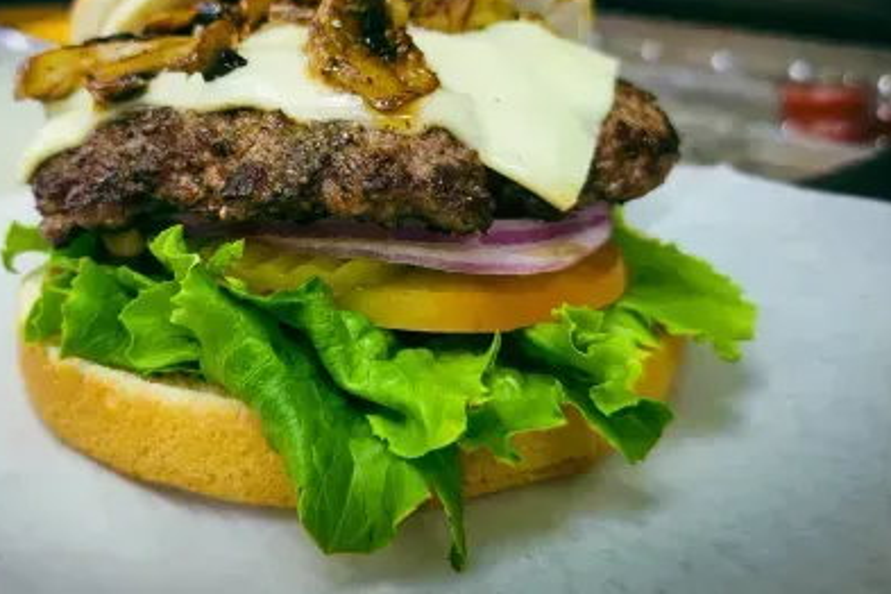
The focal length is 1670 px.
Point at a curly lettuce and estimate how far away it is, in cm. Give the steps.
Pixel: (370, 375)
Endpoints: (30, 341), (737, 354)
Size in the image = √((737 − 30)² + (354 − 341)²) = 707 px
Real size ≈ 11.5 cm
Depth = focal length × real size ÷ size in the image = 1670 × 11.5 ÷ 707 = 27.2 cm
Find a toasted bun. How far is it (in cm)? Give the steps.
Pixel: (234, 431)
Endpoints: (35, 409), (606, 450)
Size in the image = √((606 − 35)² + (450 − 409)²) = 572 px
Real size ≈ 9.5 cm
Depth = focal length × real size ÷ size in the image = 1670 × 9.5 ÷ 572 = 27.7 cm
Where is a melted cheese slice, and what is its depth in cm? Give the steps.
Pixel: (472, 98)
Endpoints: (55, 103), (608, 103)
Size in the image = 608 − 55 = 553 px
Real size ≈ 9.5 cm
Depth = focal length × real size ÷ size in the image = 1670 × 9.5 ÷ 553 = 28.7 cm
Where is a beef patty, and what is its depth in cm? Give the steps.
Pixel: (323, 173)
Endpoints: (32, 177), (676, 159)
Size in the image = √((676 − 32)² + (177 − 159)²) = 644 px
Real size ≈ 10.9 cm
Depth = focal length × real size ÷ size in the image = 1670 × 10.9 ÷ 644 = 28.3 cm
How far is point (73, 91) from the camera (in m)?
0.309
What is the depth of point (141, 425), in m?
0.279
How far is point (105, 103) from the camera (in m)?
0.296
